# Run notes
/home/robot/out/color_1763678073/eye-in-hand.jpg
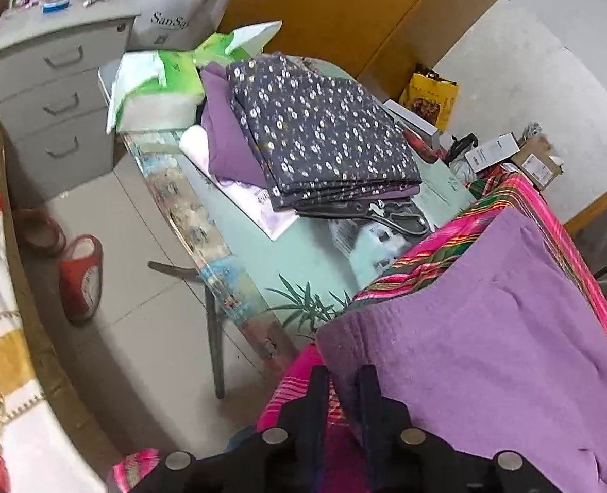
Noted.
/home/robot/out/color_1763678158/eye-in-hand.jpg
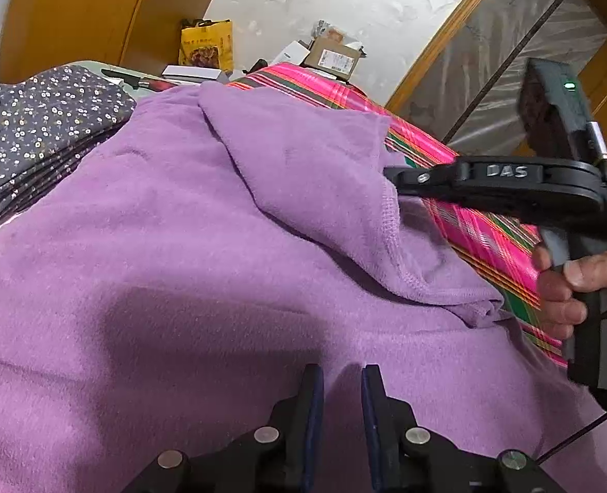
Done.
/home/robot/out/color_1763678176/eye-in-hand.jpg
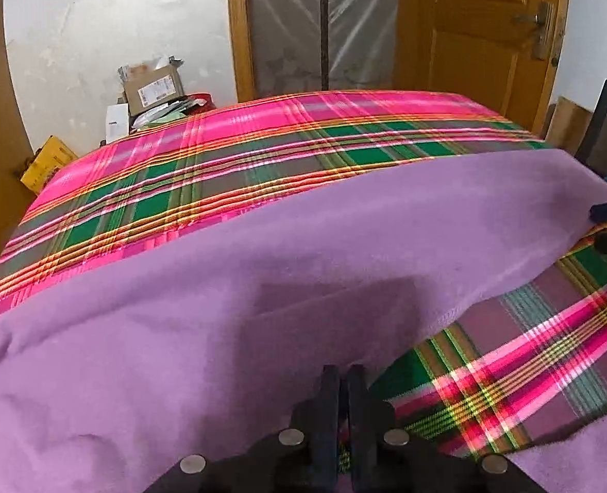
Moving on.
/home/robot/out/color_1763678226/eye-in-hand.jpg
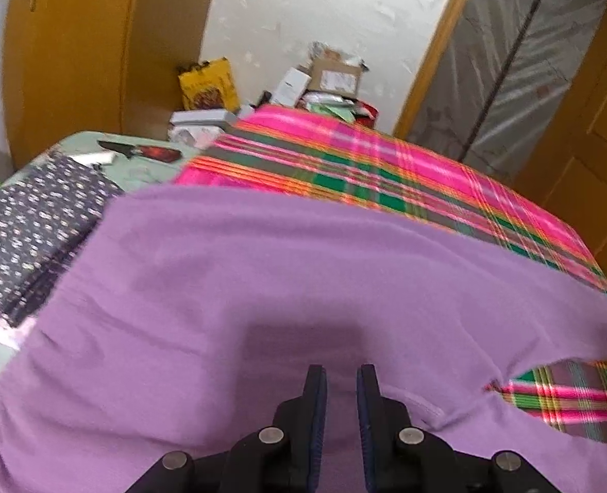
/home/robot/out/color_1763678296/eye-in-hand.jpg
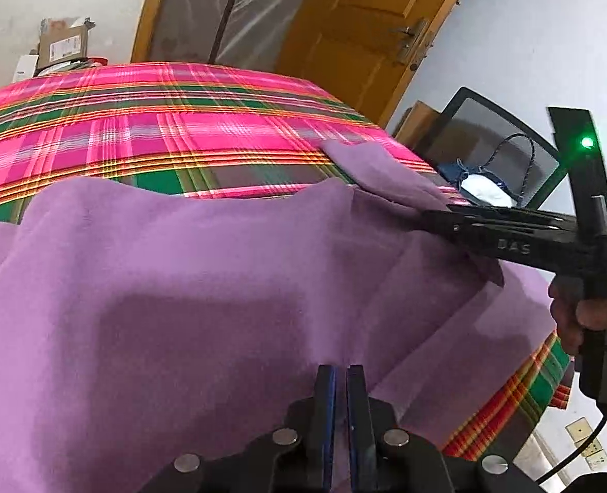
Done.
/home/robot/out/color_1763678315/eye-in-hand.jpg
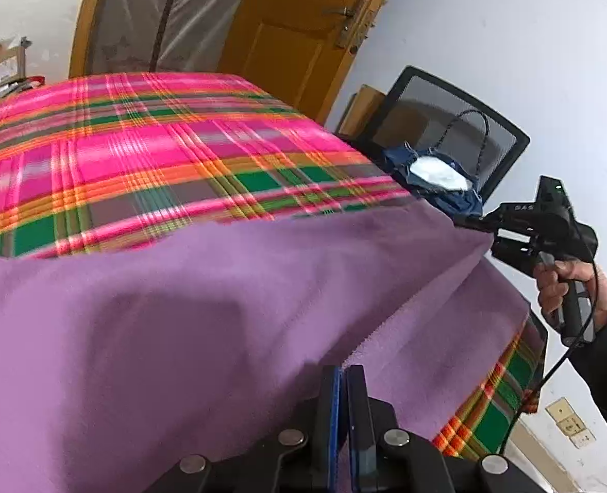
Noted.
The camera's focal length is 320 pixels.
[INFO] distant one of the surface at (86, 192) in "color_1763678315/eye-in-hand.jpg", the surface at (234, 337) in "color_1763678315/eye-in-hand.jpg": The surface at (86, 192) in "color_1763678315/eye-in-hand.jpg".
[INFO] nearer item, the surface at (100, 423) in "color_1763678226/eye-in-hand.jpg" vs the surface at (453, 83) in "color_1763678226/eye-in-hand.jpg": The surface at (100, 423) in "color_1763678226/eye-in-hand.jpg".
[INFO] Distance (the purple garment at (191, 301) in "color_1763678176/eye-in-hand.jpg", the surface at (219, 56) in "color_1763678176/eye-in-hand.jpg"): 121 centimetres.
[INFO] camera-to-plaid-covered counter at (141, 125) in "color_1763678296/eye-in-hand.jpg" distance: 28 centimetres.
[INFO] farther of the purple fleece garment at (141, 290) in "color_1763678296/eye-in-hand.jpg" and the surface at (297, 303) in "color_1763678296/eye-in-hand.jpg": The surface at (297, 303) in "color_1763678296/eye-in-hand.jpg".
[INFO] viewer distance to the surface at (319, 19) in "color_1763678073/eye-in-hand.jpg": 88 centimetres.
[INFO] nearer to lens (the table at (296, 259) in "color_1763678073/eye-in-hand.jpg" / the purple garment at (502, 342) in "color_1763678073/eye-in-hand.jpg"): The purple garment.
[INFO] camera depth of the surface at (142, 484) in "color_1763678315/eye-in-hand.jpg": 9 centimetres.
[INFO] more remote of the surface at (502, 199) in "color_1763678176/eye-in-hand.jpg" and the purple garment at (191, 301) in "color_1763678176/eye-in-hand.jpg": The surface at (502, 199) in "color_1763678176/eye-in-hand.jpg".
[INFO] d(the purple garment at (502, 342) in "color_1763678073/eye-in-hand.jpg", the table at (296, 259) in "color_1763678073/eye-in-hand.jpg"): 20 centimetres.
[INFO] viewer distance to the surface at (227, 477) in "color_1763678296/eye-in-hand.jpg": 6 centimetres.
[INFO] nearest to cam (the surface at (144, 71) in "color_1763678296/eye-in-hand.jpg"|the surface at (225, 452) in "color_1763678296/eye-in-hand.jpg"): The surface at (225, 452) in "color_1763678296/eye-in-hand.jpg".
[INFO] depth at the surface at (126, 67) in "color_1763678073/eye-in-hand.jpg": 30 centimetres.
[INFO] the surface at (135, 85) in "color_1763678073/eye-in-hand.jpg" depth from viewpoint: 28 centimetres.
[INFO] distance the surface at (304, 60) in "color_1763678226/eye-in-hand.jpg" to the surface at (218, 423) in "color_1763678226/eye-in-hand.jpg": 137 centimetres.
